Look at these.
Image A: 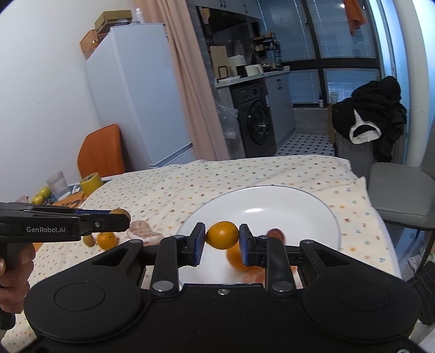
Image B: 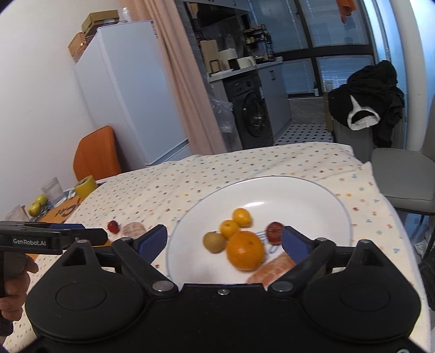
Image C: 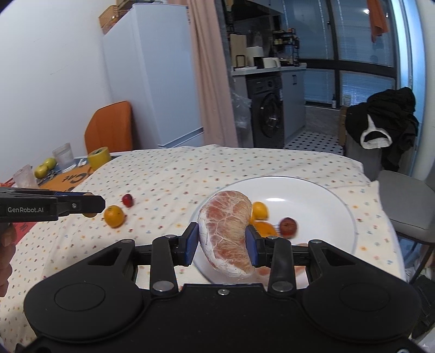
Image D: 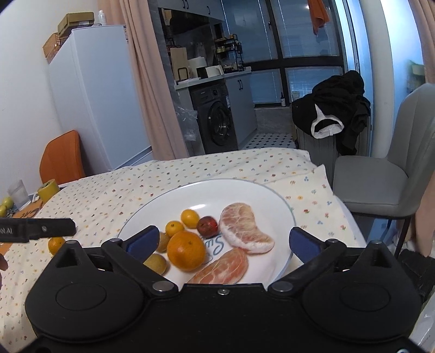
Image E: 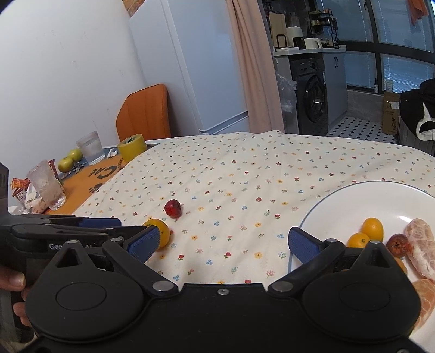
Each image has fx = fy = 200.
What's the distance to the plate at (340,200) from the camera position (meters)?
About 0.188 meters.

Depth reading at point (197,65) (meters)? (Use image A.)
1.153 meters or so.

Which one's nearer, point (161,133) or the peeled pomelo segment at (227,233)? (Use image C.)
The peeled pomelo segment at (227,233) is nearer the lens.

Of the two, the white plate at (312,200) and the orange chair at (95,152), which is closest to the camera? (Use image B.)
The white plate, I think.

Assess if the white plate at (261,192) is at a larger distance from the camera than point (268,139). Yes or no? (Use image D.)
no

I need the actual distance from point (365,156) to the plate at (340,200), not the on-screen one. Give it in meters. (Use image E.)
0.176 meters

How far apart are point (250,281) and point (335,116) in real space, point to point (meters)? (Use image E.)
Straight line: 2.302 meters.

